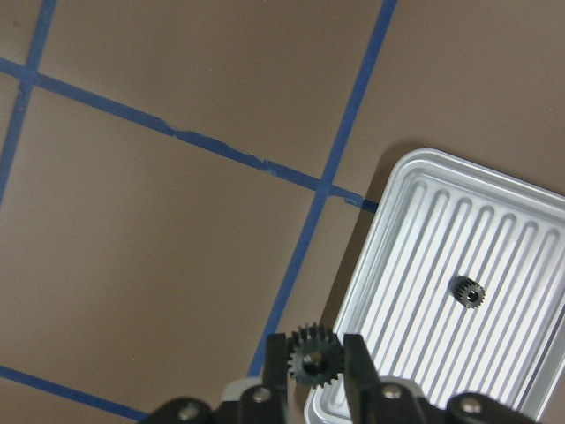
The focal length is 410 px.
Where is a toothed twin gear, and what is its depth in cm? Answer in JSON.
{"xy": [314, 348], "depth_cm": 14.6}
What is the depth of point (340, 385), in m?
0.350
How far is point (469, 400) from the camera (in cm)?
10.5
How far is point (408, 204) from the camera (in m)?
0.329
